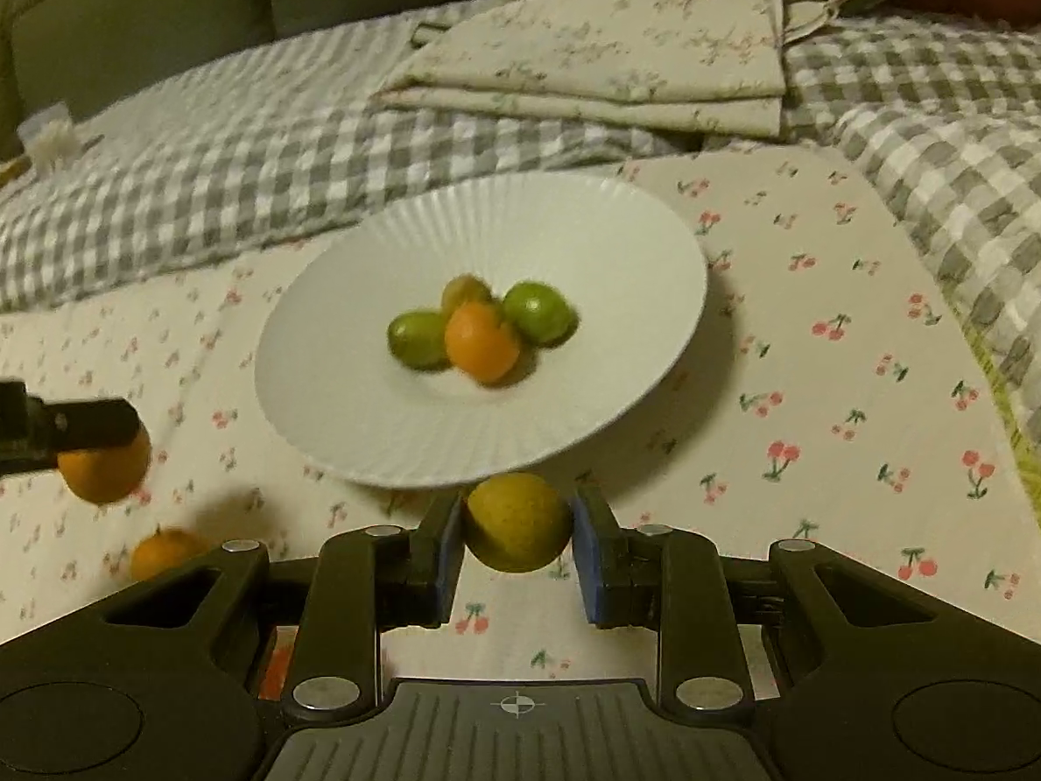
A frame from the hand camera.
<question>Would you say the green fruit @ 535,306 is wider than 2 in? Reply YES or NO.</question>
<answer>NO</answer>
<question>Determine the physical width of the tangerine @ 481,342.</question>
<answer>1.5 in, roughly.</answer>
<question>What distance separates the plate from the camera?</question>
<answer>It's 11.0 in away.</answer>
